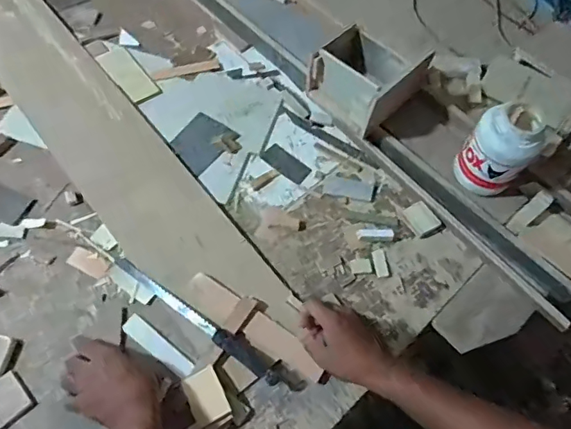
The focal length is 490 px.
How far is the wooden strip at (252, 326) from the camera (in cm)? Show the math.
Edge pixels: (191, 290), (328, 376)
True size ≈ 23.2 cm
Apparent size = √((328 - 191)² + (376 - 290)²) = 162 px
Depth = focal length · true size / apparent size = 490 · 23.2 / 162 = 70.2 cm
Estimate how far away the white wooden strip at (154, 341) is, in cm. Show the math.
Edge pixels: (127, 320), (190, 373)
True size ≈ 11.7 cm
Apparent size = √((190 - 127)² + (373 - 320)²) = 82 px
Depth = focal length · true size / apparent size = 490 · 11.7 / 82 = 69.9 cm
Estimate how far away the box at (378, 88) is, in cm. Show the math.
Edge pixels: (432, 51), (352, 131)
True size ≈ 18.9 cm
Apparent size = √((432 - 352)² + (131 - 51)²) = 113 px
Depth = focal length · true size / apparent size = 490 · 18.9 / 113 = 82.0 cm
